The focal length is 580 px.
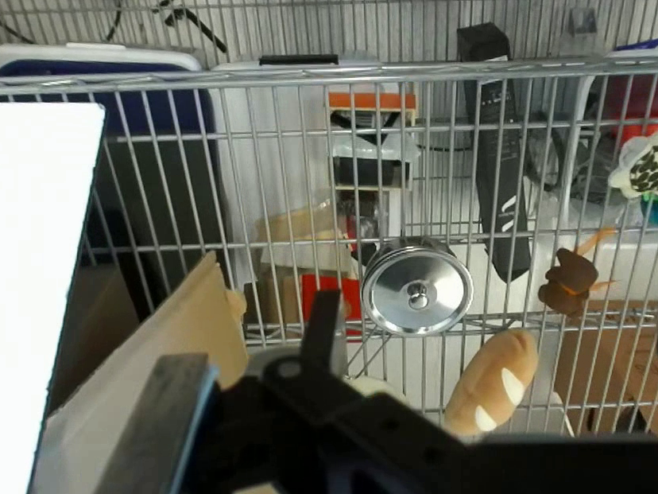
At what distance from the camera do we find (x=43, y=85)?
486 millimetres

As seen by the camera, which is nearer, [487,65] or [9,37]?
[487,65]

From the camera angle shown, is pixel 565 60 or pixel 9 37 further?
pixel 9 37

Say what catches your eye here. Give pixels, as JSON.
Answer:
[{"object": "wire table", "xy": [400, 72]}]

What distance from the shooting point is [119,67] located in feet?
2.83

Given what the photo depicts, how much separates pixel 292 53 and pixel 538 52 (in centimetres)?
45.3

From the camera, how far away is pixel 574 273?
52.2 cm

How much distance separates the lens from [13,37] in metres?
1.14

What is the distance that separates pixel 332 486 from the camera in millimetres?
99

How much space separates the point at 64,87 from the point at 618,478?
0.49 meters

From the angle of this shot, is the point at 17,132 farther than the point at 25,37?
No

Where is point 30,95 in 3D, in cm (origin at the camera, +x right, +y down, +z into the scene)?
(-23.1, -11.9, 49.1)

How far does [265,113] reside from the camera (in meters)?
0.90

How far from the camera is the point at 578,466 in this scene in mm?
85

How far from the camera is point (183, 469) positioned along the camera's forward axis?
3.52 inches

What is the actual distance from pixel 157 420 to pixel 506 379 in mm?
499

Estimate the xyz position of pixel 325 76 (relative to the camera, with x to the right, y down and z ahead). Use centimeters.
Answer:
(-0.2, -13.7, 47.3)
